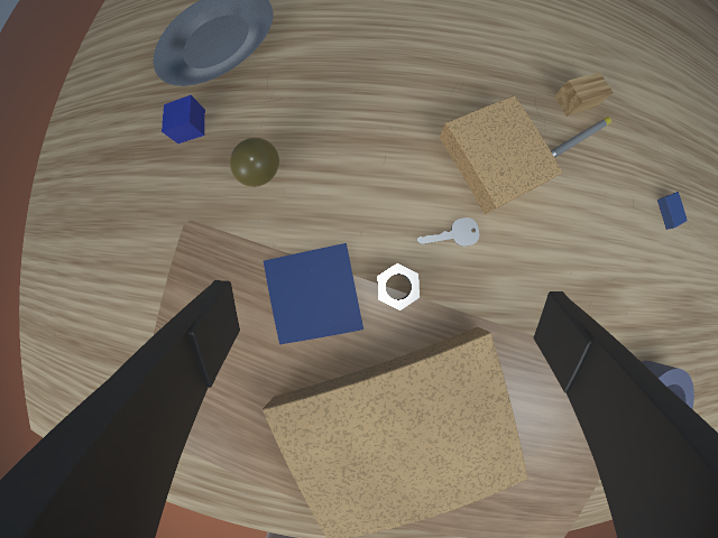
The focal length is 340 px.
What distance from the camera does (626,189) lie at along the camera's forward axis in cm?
27.0

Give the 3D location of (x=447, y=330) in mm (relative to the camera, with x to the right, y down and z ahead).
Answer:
(74, 51, 272)

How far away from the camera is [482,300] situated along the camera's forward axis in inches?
10.73

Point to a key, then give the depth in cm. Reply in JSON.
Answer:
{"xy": [457, 233], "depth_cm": 27.3}

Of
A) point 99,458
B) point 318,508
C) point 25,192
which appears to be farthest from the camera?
point 25,192

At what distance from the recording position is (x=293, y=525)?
0.269m

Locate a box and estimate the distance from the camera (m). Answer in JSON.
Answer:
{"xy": [402, 437], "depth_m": 0.235}

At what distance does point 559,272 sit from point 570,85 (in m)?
0.185

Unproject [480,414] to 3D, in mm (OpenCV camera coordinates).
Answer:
(95, 114, 233)

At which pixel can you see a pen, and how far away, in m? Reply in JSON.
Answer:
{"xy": [580, 137], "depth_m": 0.267}

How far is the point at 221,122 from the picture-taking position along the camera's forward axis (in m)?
0.291

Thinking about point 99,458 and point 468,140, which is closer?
point 99,458

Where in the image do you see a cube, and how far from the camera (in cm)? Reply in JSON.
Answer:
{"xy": [183, 119], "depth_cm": 26.0}

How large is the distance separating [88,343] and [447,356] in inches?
14.90

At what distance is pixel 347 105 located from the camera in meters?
0.286

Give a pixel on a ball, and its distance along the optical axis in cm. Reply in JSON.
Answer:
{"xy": [254, 161], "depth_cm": 24.6}

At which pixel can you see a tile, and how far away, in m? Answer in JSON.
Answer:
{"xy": [313, 294], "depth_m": 0.277}

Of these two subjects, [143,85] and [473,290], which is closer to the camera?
[473,290]

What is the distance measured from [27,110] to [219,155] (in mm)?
2635

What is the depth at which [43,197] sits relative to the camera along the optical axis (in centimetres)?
30.2

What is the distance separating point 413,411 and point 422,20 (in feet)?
1.250

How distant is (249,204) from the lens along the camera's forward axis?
0.285m

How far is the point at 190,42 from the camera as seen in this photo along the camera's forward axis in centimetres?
29.6
